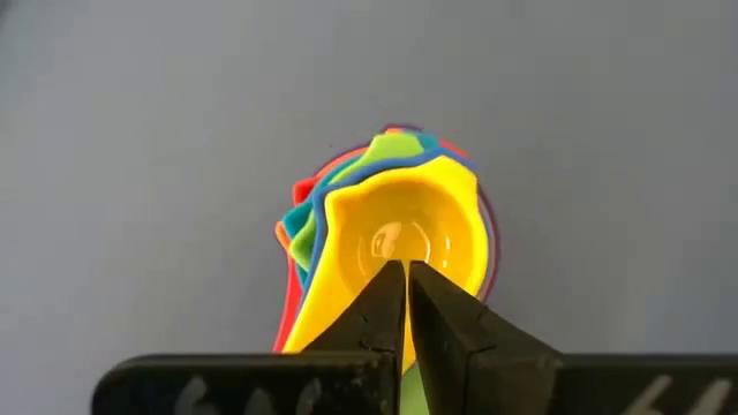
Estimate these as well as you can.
From where the picture was taken, the yellow cup located at (404, 225) is about 14 cm away.
Between the spot at pixel (373, 146) and the spot at pixel (577, 318), the nearer to the camera turns out to be the spot at pixel (373, 146).
Relative to the camera, the spot at pixel (562, 37) sits at a depth of 22 cm.
The Euclidean distance from the yellow cup located at (404, 225) to the spot at pixel (562, 37) measures 17 cm.
The range from the camera to the spot at pixel (130, 341) is 20 cm.
The camera depth at the spot at pixel (512, 143) is 21 cm.
Between the spot at pixel (690, 228) and the spot at pixel (577, 318), the distance is 8 cm.
